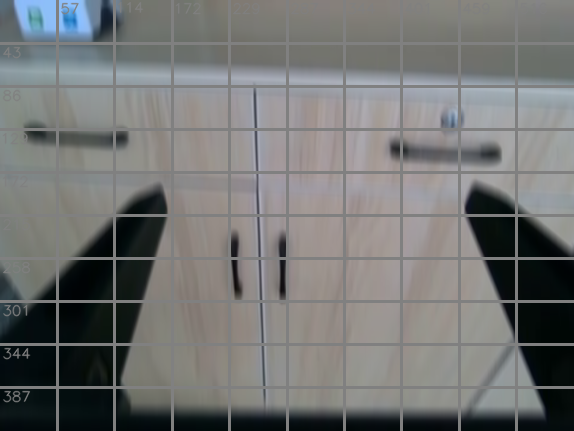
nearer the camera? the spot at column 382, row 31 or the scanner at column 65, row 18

the scanner at column 65, row 18

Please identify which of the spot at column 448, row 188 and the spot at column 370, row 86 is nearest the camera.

the spot at column 370, row 86

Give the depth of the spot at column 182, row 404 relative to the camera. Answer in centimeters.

approximately 95.4 cm

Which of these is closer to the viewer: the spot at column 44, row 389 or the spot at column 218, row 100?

the spot at column 44, row 389

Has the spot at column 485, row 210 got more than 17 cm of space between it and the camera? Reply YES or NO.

NO

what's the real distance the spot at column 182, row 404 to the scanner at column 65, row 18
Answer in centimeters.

approximately 84.7 cm

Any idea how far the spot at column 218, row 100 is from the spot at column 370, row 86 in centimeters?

approximately 16.7 cm

